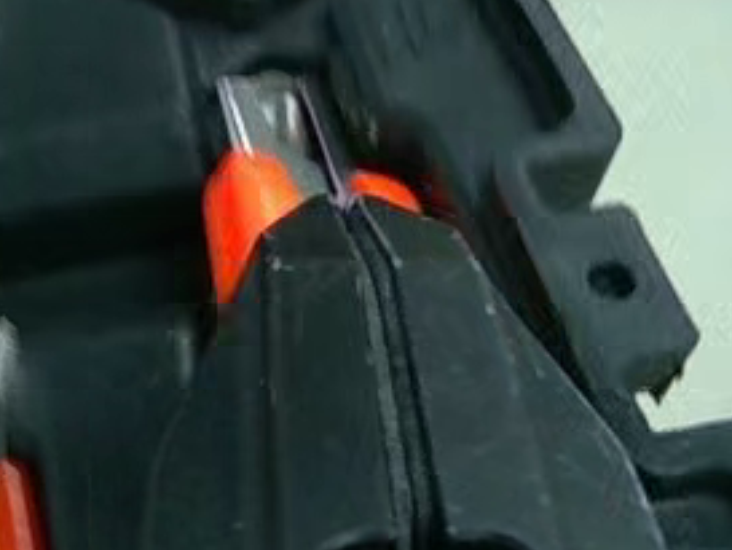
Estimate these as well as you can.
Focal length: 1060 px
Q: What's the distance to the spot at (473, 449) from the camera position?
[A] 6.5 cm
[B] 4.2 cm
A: [A]
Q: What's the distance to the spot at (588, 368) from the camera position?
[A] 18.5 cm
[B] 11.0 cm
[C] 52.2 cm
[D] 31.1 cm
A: [B]
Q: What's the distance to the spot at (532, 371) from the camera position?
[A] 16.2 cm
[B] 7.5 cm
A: [B]
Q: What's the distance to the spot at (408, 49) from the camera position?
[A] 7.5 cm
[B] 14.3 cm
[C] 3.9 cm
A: [B]
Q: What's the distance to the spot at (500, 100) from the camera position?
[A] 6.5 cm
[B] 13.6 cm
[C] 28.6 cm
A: [B]
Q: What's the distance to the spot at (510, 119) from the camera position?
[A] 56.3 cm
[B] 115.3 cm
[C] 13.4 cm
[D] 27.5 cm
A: [C]
